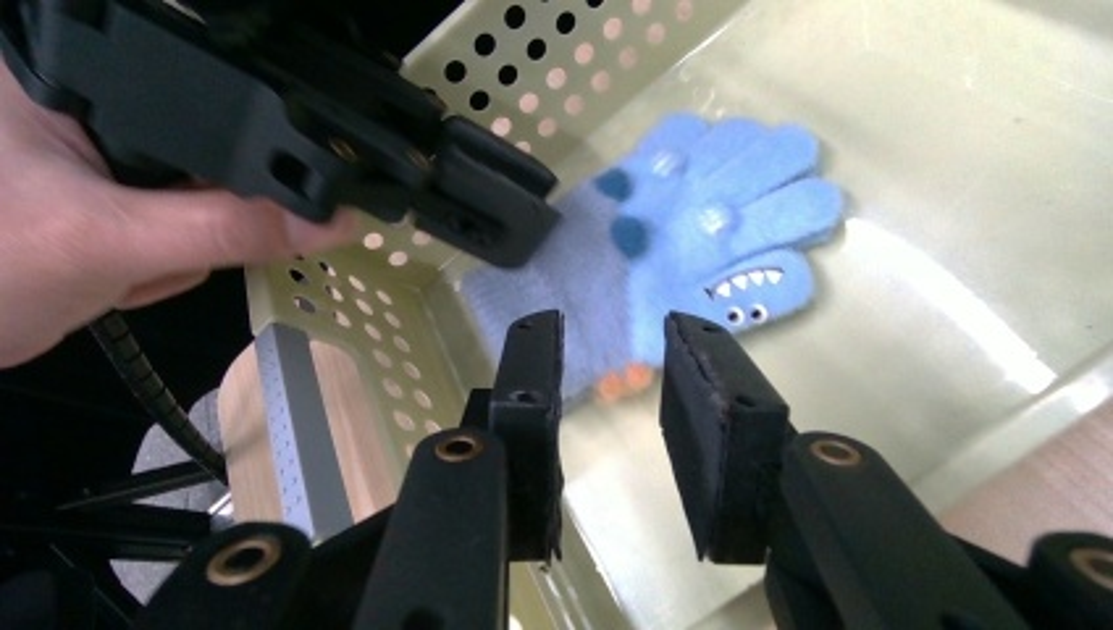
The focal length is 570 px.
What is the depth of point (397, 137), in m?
0.145
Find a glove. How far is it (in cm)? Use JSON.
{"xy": [681, 234], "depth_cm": 19.3}
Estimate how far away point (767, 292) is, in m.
0.177
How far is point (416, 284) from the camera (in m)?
0.273
